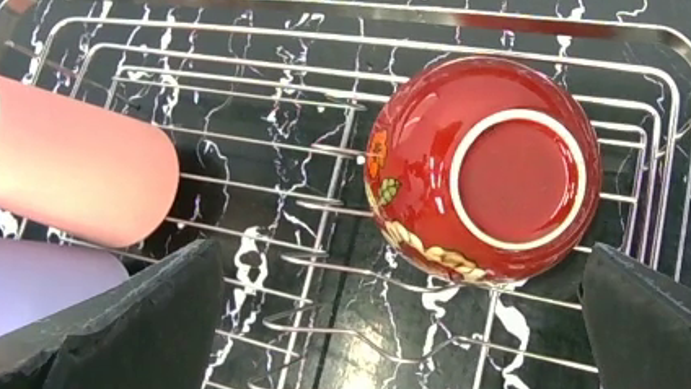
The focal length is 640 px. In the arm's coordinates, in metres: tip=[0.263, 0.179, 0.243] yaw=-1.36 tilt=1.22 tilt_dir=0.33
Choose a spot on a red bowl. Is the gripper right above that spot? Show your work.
Red bowl: pixel (481, 173)
Spot straight below the gripper: (527, 337)
Offset right in the picture ~ 0.002 m
Offset up in the picture ~ 0.057 m
Picture right, in the arm's axes = (cos(yaw), sin(yaw)) = (cos(-1.36), sin(-1.36)) = (0.209, -0.978)
Picture up, in the arm's axes = (-sin(yaw), cos(yaw)) = (0.978, 0.209)
Move = offset right * picture right + offset up * picture up = 0.002 * (0.209, -0.978) + 0.057 * (0.978, 0.209) = (0.056, 0.010) m
Target = tip + move = (0.263, 0.179) + (0.056, 0.010) = (0.319, 0.189) m
Length of the move = sqrt(0.056**2 + 0.010**2) = 0.057 m
Lined up (within 0.02 m)? 0.057 >= 0.02, so no
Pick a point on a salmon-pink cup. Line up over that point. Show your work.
Salmon-pink cup: pixel (72, 165)
Spot straight below the gripper: (527, 337)
Offset right in the picture ~ -0.222 m
Offset up in the picture ~ 0.089 m
Picture right, in the arm's axes = (cos(yaw), sin(yaw)) = (cos(-1.36), sin(-1.36)) = (0.209, -0.978)
Picture up, in the arm's axes = (-sin(yaw), cos(yaw)) = (0.978, 0.209)
Move = offset right * picture right + offset up * picture up = -0.222 * (0.209, -0.978) + 0.089 * (0.978, 0.209) = (0.041, 0.236) m
Target = tip + move = (0.263, 0.179) + (0.041, 0.236) = (0.304, 0.415) m
Length of the move = sqrt(0.041**2 + 0.236**2) = 0.240 m
Lined up before the move (within 0.02 m)? 0.240 >= 0.02, so no
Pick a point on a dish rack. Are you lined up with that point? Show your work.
Dish rack: pixel (268, 88)
Spot straight below the gripper: (527, 337)
Offset right in the picture ~ -0.167 m
Offset up in the picture ~ 0.176 m
Picture right, in the arm's axes = (cos(yaw), sin(yaw)) = (cos(-1.36), sin(-1.36)) = (0.209, -0.978)
Picture up, in the arm's axes = (-sin(yaw), cos(yaw)) = (0.978, 0.209)
Move = offset right * picture right + offset up * picture up = -0.167 * (0.209, -0.978) + 0.176 * (0.978, 0.209) = (0.137, 0.200) m
Target = tip + move = (0.263, 0.179) + (0.137, 0.200) = (0.400, 0.379) m
Length of the move = sqrt(0.137**2 + 0.200**2) = 0.242 m
Lined up (within 0.02 m)? 0.242 >= 0.02, so no
